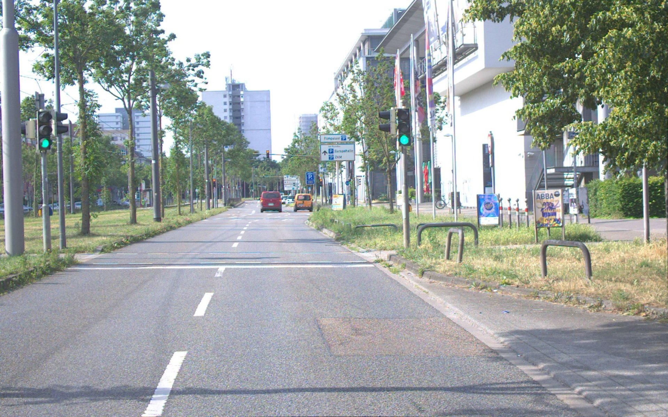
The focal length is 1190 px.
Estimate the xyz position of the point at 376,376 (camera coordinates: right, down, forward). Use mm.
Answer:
(366, 1387, 9683)

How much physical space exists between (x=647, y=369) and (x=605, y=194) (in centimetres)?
3825

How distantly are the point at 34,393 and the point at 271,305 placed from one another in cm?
664

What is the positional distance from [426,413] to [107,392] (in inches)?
95.9

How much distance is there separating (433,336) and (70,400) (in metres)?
4.57

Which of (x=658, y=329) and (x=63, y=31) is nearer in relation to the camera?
(x=658, y=329)

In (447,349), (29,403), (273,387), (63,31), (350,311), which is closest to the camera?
(29,403)

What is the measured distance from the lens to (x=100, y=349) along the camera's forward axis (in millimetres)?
11184

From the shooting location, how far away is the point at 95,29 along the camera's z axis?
3340cm

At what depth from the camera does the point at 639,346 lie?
1086 centimetres

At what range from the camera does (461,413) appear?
8195 mm

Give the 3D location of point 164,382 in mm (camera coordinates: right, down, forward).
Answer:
(-1332, 1409, 9482)

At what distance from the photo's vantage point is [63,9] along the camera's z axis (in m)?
33.9

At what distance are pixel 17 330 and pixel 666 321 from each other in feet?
22.5

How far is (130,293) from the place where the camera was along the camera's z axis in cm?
1703

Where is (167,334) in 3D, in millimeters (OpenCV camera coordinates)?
(-1697, 1337, 12322)

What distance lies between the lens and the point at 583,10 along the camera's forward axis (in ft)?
47.7

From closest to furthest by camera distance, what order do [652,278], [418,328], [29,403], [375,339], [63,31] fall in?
[29,403] → [375,339] → [418,328] → [652,278] → [63,31]

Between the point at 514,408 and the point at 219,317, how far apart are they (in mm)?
6118

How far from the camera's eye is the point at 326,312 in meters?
14.4

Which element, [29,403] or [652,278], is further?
[652,278]

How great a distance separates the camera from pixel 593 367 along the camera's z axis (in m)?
9.90

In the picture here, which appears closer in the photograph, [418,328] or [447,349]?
[447,349]
